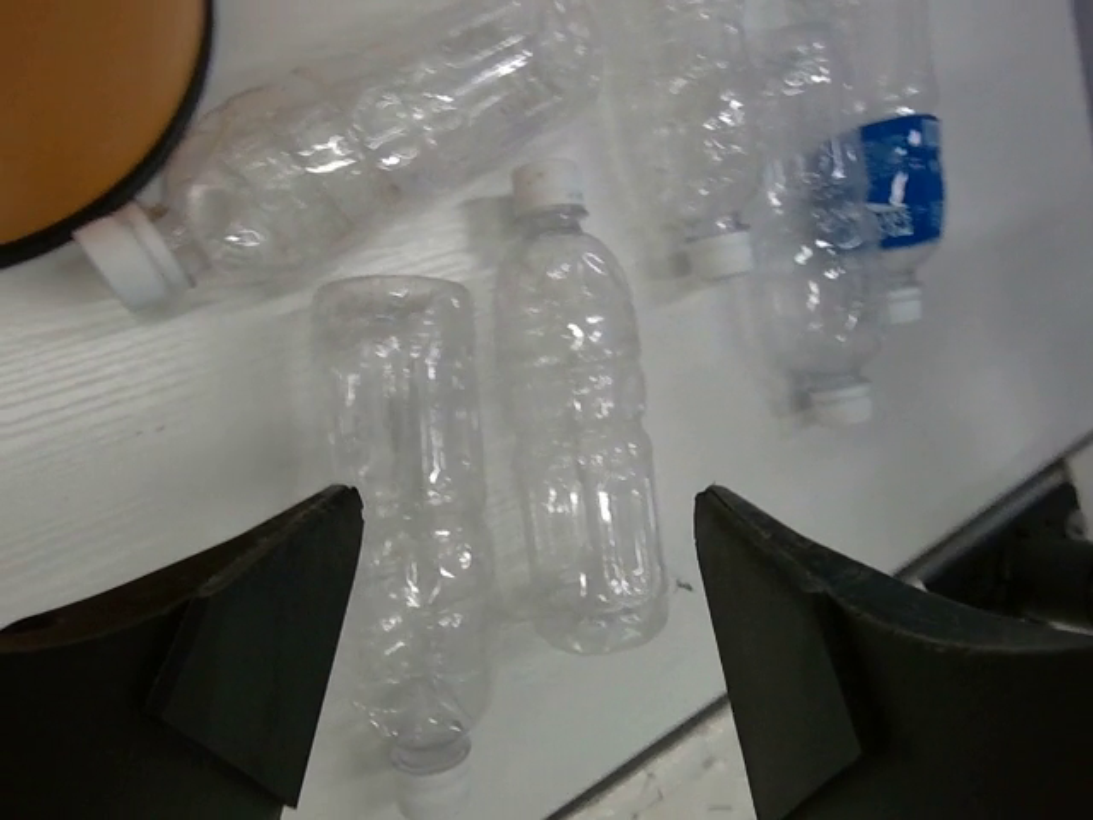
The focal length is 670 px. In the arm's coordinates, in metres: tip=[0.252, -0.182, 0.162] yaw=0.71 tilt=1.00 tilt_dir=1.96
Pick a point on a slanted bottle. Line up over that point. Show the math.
Slanted bottle: at (359, 137)
Where the gripper would land: (379, 468)
Error right in the image: about -0.014 m
Error up in the image: about 0.131 m
Image right, in the arm's axes = (cos(yaw), sin(yaw)) = (cos(0.71), sin(0.71)) = (0.758, 0.652)
Image up, in the arm's axes = (-sin(yaw), cos(yaw)) = (-0.652, 0.758)
Move = error right * image right + error up * image up = -0.014 * (0.758, 0.652) + 0.131 * (-0.652, 0.758) = (-0.096, 0.090) m
Goal = tip + move = (0.252, -0.182) + (-0.096, 0.090) = (0.156, -0.092) m
Distance to move = sqrt((-0.096)^2 + 0.090^2) = 0.132 m
Lined up already (within 0.02 m)? 0.132 >= 0.02, so no
